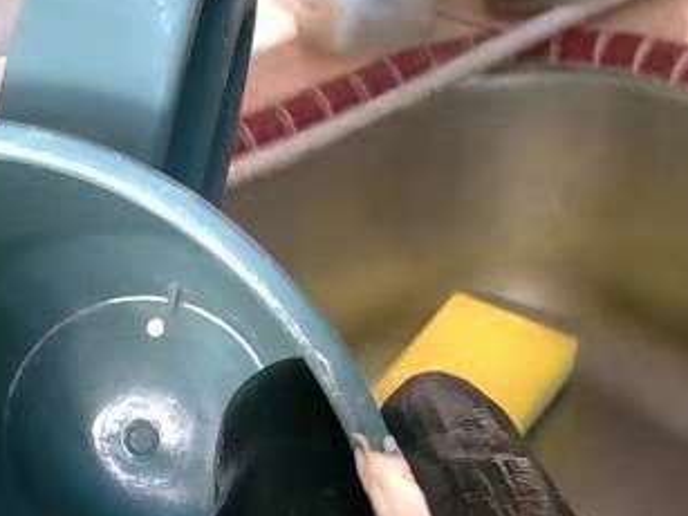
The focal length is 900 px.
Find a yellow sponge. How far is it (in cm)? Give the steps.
Pixel: (476, 342)
Edge pixels: (411, 344), (551, 397)
Apparent size = sqrt((551 - 411)^2 + (397 - 344)^2) = 150 px
Physical size ≈ 6.9 cm
Distance from the camera = focal length * physical size / apparent size = 900 * 6.9 / 150 = 41.4 cm
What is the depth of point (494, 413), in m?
0.082
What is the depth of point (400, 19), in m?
0.395
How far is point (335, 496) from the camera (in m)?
0.067
